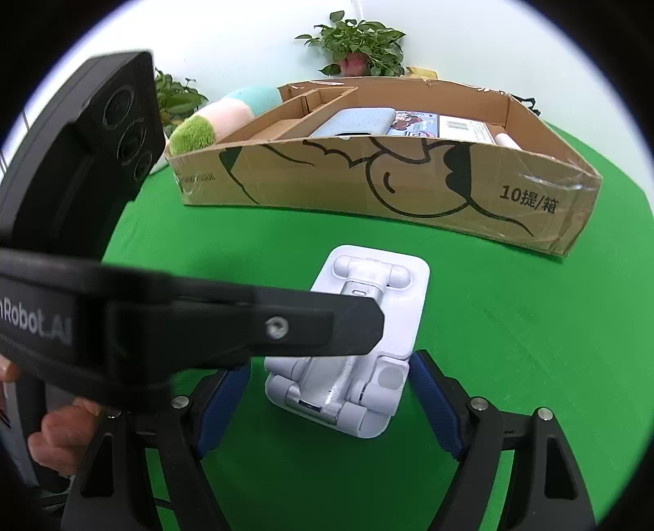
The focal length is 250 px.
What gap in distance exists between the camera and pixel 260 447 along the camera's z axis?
0.103m

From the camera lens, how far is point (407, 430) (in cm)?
9.9

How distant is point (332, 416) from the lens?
9.4 cm

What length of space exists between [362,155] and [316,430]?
15.9 cm

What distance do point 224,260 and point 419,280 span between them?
147 mm

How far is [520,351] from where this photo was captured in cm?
10.7

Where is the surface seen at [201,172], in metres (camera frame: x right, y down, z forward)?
(-0.125, -0.106, 0.205)

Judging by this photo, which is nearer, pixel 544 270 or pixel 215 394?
pixel 215 394

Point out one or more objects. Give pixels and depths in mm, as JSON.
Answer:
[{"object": "plush toy", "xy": [212, 118], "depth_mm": 203}]

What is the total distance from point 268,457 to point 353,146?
0.600 ft

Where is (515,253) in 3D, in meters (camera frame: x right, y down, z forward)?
(0.136, -0.021, 0.147)

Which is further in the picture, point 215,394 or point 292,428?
point 292,428

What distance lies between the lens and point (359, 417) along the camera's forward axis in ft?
0.302

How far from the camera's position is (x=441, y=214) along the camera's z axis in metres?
0.156

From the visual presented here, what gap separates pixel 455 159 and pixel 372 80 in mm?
368

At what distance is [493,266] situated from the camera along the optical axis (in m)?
0.144

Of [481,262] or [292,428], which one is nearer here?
[292,428]

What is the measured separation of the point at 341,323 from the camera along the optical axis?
0.234 ft
